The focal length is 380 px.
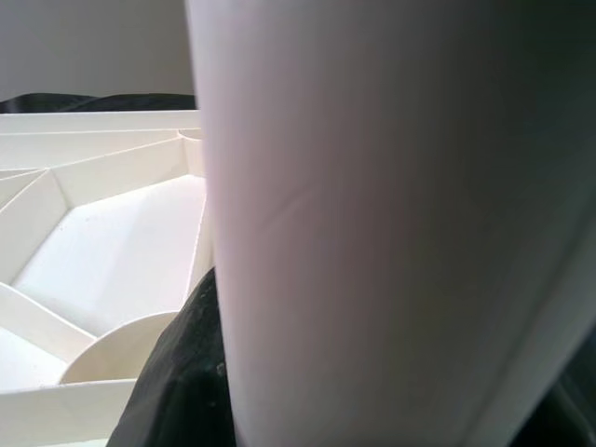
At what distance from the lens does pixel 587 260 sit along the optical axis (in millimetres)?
65

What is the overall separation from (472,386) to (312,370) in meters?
0.028

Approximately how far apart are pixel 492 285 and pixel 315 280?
0.028 meters

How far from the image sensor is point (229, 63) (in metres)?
0.062

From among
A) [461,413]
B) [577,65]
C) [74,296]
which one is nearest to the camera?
[577,65]

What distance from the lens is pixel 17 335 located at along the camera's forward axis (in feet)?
0.925

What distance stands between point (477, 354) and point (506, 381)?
0.035 ft

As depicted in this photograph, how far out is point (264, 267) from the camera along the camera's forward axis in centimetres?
6.6

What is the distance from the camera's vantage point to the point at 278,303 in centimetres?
6.6

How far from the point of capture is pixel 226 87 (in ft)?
0.209

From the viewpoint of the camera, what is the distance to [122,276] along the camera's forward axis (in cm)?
33.5

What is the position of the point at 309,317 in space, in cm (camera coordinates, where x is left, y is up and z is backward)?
(-0.2, -1.7, -6.4)

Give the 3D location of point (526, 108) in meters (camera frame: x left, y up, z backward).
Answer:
(-0.030, 0.014, -0.049)

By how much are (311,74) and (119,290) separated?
0.320m

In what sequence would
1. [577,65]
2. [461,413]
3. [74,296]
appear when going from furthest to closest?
[74,296]
[461,413]
[577,65]

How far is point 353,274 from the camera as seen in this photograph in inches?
2.32

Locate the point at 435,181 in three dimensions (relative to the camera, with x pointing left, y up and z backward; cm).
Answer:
(-1.8, 0.5, -5.1)

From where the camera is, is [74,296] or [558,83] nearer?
[558,83]

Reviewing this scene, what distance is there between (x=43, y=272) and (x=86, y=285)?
50mm

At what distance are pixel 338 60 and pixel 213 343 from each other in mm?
52

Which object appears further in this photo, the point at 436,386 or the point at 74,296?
the point at 74,296

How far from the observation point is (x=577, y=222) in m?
0.060
